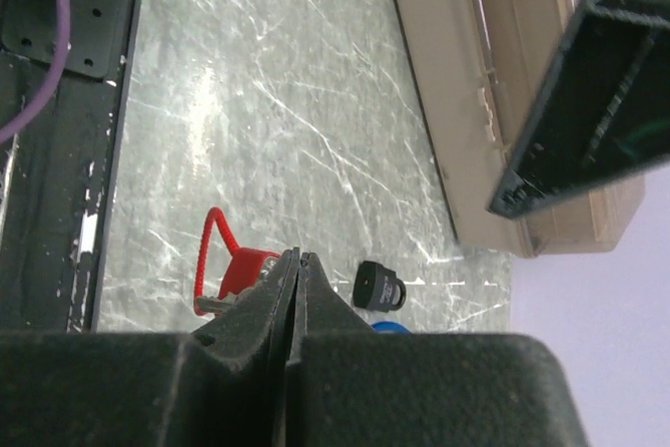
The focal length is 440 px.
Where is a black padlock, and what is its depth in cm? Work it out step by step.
Pixel: (378, 289)
Opposite edges: (376, 310), (384, 267)
Size in the image = √((384 - 376)² + (310 - 267)²) = 44 px
Physical size ≈ 5.1 cm
Distance = focal length · physical size / size in the image = 440 · 5.1 / 44 = 51.0 cm
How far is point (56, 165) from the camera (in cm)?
31.8
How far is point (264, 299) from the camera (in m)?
0.097
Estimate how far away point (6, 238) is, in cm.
29.6
